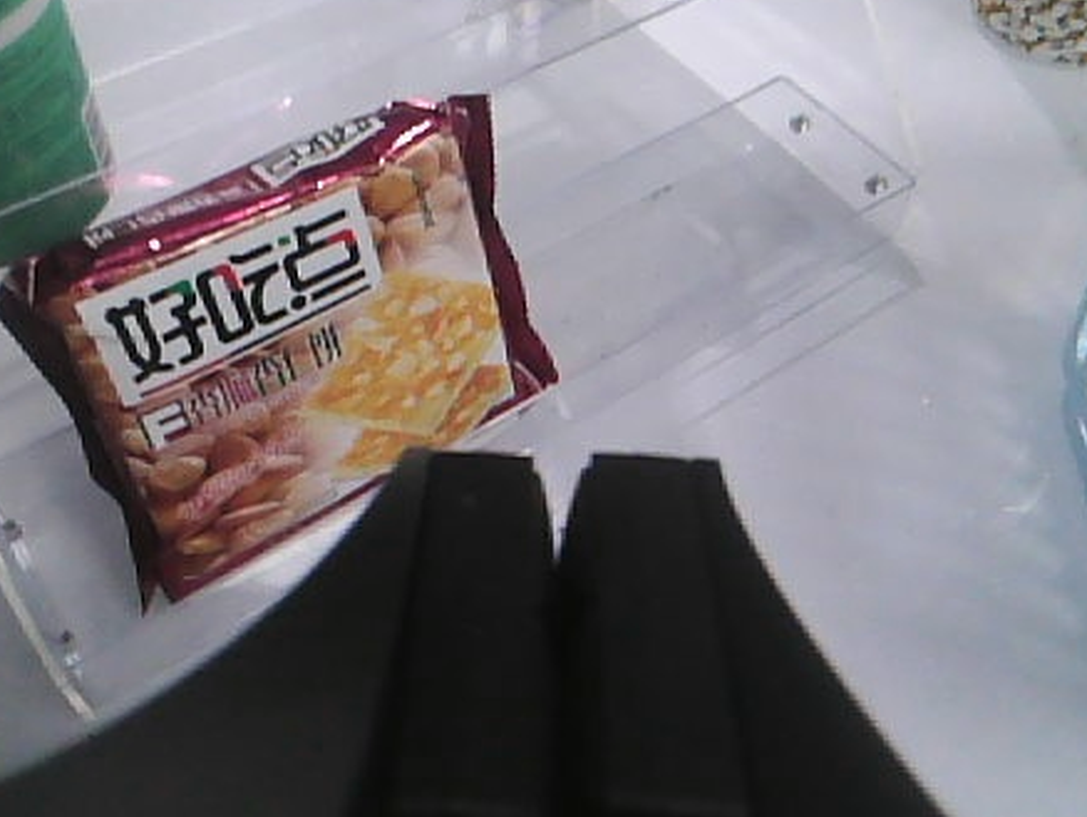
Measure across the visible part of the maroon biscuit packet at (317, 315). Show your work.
Actual size ≈ 13.3 cm
Edges: (82, 440), (497, 221)
Apparent size = √((497 − 82)² + (440 − 221)²) = 469 px
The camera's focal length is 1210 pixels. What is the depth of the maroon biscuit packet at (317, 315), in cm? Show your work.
Depth = focal length × actual size ÷ apparent size = 1210 × 13.3 ÷ 469 = 34.3 cm
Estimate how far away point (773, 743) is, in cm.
7.7
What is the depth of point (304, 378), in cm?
35.5
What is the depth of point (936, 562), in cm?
40.6
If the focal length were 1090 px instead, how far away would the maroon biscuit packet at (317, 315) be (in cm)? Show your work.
Depth = focal length × actual size ÷ apparent size = 1090 × 13.3 ÷ 469 = 30.9 cm
